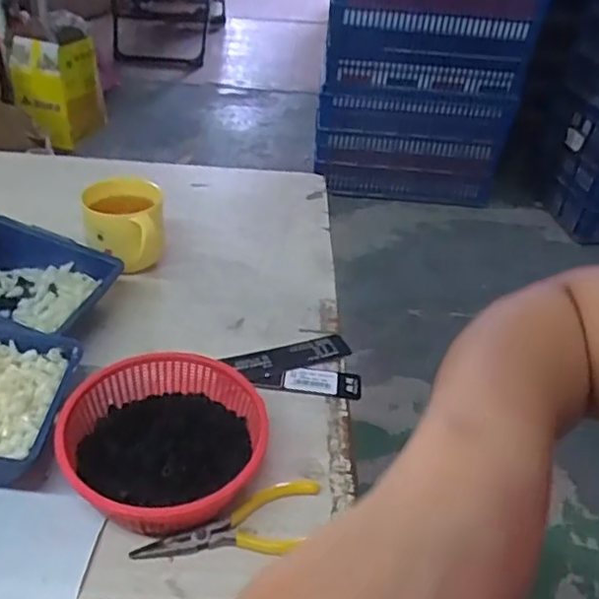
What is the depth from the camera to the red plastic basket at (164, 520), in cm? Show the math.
Edge pixels: (54, 443), (267, 443)
Actual size across the line of sight: about 14.7 cm
Apparent size = 267 - 54 = 213 px
Focal length: about 610 px
Distance = focal length * actual size / apparent size = 610 * 14.7 / 213 = 42.1 cm
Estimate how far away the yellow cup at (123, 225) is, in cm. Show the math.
Edge pixels: (125, 176), (125, 273)
Actual size across the line of sight: about 9.6 cm
Apparent size = 273 - 176 = 97 px
Distance = focal length * actual size / apparent size = 610 * 9.6 / 97 = 60.4 cm
